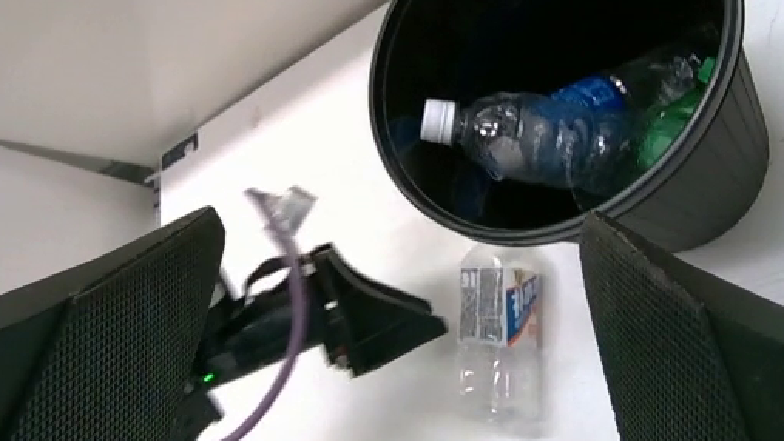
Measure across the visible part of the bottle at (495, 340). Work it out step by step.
Actual span ~ 7.8 cm
Edges: (459, 340), (539, 340)
Span in the image = 539 - 459 = 80 px
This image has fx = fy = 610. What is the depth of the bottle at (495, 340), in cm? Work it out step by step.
Distance = focal length * actual span / span in the image = 610 * 7.8 / 80 = 59.5 cm
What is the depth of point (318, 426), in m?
0.72
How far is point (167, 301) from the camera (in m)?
0.12
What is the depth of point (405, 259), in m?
0.71
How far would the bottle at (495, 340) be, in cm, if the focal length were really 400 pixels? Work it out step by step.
Distance = focal length * actual span / span in the image = 400 * 7.8 / 80 = 39.0 cm
